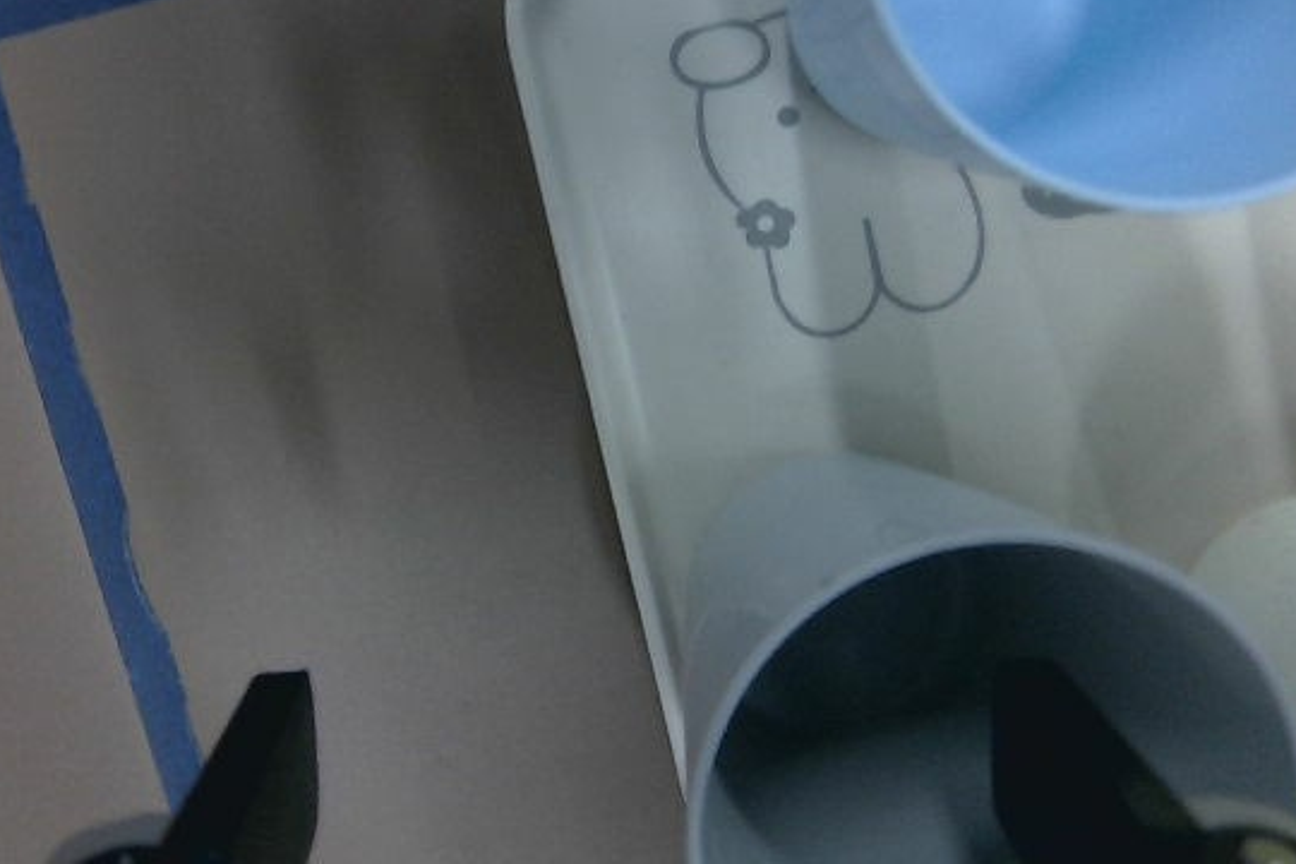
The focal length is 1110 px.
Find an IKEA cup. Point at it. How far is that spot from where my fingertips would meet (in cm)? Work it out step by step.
Where the fingertips would meet: pixel (647, 691), depth ≈ 16.0 cm
IKEA cup: pixel (894, 642), depth ≈ 20.9 cm
Ahead = object depth - fingertip depth = 20.9 - 16.0 = 4.9 cm
Right of the fingertips ≈ 5.0 cm
Down from the fingertips ≈ 0.8 cm
Total distance = √(ahead² + right² + down²) = √(4.9² + 5.0² + 0.8²) = 7.0 cm
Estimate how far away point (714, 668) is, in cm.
16.2
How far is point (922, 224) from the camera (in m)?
0.208
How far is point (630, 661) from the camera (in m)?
0.215
